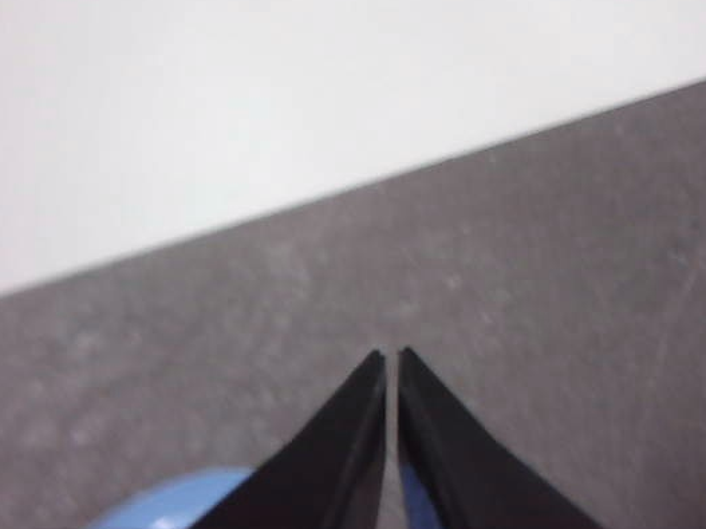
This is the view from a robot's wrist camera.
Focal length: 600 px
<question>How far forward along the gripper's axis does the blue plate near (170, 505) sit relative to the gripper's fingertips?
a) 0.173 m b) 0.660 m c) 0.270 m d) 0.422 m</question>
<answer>a) 0.173 m</answer>
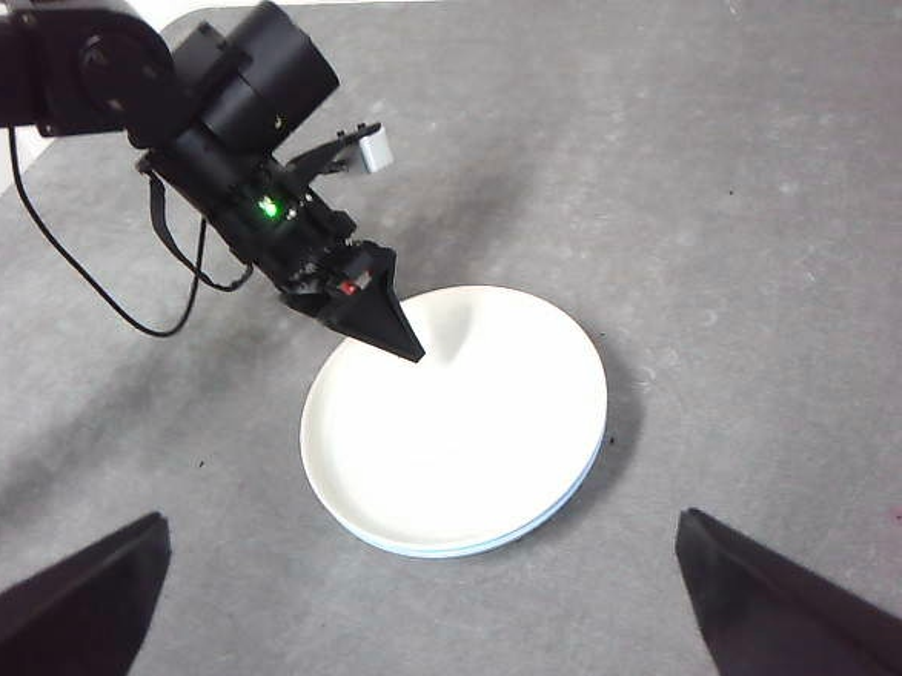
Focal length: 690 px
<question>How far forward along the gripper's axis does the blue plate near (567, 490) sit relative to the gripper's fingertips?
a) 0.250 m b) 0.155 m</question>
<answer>a) 0.250 m</answer>
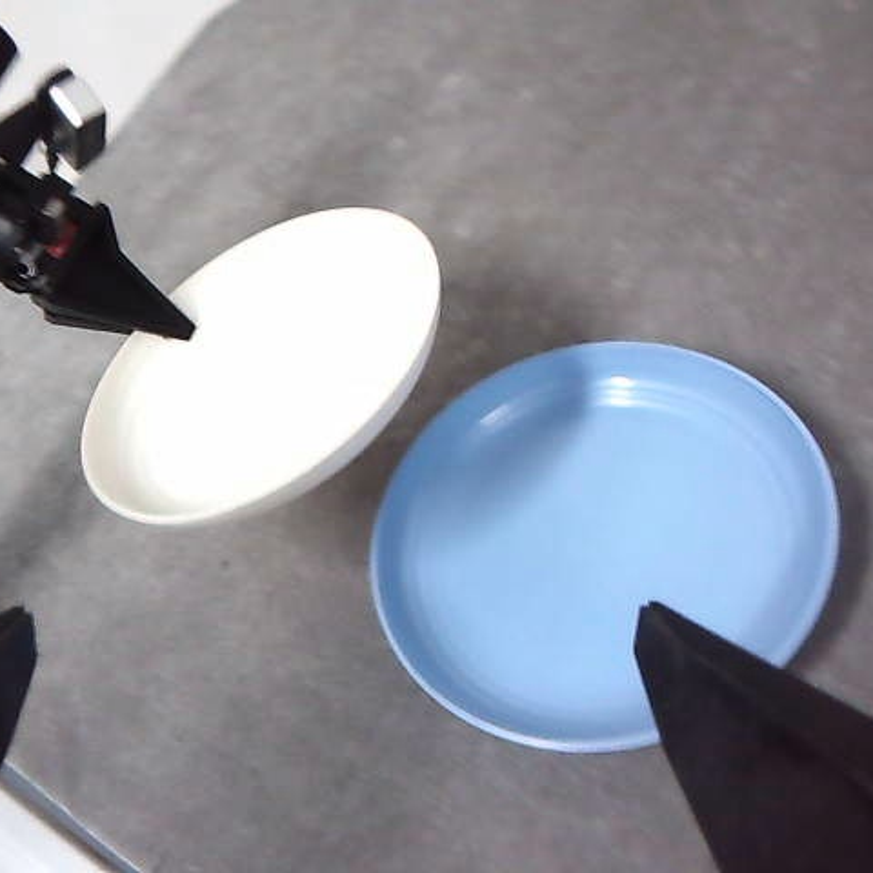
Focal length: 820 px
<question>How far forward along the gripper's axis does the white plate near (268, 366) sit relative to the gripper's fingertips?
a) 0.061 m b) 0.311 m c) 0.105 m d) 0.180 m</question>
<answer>b) 0.311 m</answer>
